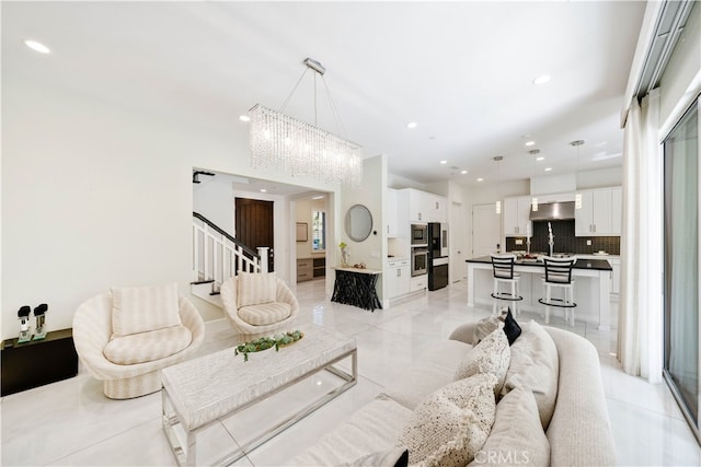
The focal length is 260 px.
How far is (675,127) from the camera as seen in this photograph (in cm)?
219

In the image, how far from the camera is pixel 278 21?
6.12ft

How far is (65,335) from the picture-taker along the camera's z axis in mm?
2512

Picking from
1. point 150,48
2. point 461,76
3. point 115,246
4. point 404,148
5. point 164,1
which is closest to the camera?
point 164,1

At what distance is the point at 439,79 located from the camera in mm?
2541

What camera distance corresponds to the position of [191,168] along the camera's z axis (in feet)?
11.4

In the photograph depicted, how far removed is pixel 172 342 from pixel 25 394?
1.25 meters

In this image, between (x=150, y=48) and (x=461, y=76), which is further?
(x=461, y=76)

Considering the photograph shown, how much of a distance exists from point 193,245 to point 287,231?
11.3 feet

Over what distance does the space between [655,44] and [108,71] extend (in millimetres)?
4331

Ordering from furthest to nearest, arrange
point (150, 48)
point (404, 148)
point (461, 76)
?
1. point (404, 148)
2. point (461, 76)
3. point (150, 48)

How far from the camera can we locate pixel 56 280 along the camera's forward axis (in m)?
2.63

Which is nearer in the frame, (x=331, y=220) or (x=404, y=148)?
(x=404, y=148)

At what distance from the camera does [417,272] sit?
595 cm

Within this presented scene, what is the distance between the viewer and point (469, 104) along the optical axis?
9.95ft

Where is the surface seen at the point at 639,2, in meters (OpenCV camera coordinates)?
(1.88, -1.51, 1.71)

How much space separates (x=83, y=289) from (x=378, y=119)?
12.7ft

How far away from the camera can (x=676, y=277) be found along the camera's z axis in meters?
2.26

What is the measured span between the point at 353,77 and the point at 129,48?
1830 mm

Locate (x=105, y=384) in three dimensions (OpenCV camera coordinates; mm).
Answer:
(-2028, 1252, 2168)

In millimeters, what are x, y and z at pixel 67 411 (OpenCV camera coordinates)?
(-2179, 1374, 2014)

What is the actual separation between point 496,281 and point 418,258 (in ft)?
5.55

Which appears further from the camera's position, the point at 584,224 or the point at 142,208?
the point at 584,224
